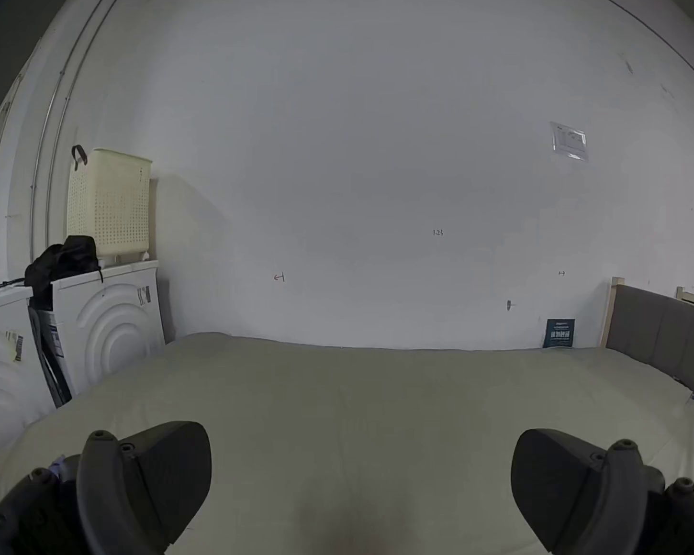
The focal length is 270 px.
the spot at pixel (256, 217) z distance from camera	1.096 meters
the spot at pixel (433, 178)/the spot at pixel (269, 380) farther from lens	the spot at pixel (433, 178)
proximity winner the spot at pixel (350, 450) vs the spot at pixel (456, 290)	the spot at pixel (350, 450)
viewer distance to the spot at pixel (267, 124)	1.041 meters
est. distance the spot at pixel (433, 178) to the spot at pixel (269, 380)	0.934 meters
